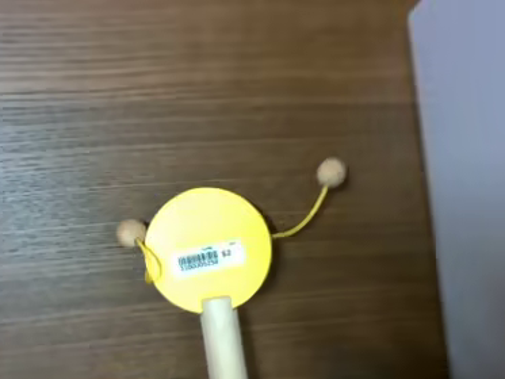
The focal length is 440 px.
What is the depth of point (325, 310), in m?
0.188
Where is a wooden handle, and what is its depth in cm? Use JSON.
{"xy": [222, 335], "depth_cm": 16.9}
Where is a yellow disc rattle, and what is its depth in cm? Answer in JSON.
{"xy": [203, 242], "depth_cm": 17.3}
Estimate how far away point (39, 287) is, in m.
0.179
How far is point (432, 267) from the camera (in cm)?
19.1
